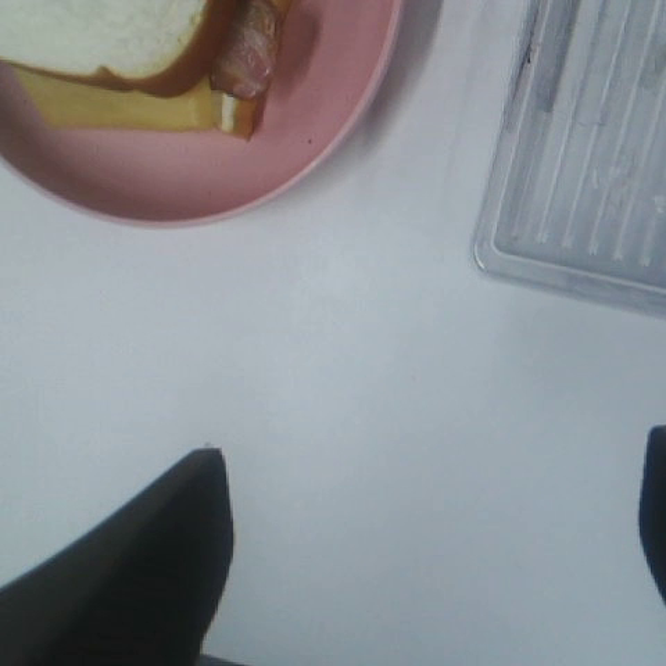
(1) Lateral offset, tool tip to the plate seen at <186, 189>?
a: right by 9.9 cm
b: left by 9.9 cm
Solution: b
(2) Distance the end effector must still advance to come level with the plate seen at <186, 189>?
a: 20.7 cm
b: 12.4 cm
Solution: a
